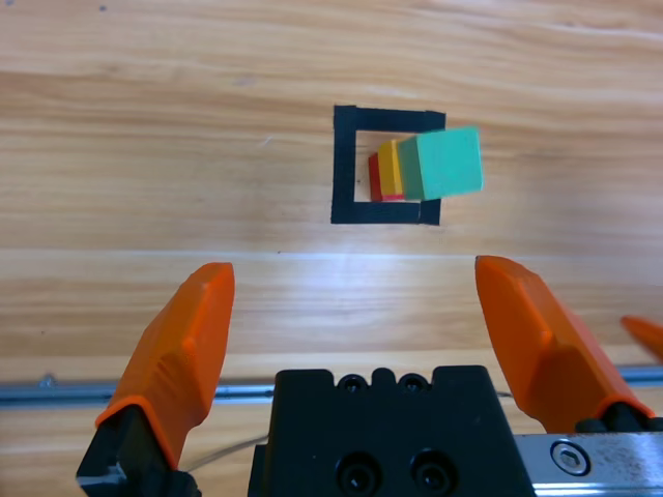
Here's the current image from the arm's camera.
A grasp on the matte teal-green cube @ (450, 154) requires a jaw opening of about 1.6 inches.
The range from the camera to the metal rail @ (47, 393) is 13.5 inches.
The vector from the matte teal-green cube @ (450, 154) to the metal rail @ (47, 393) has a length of 14.8 inches.
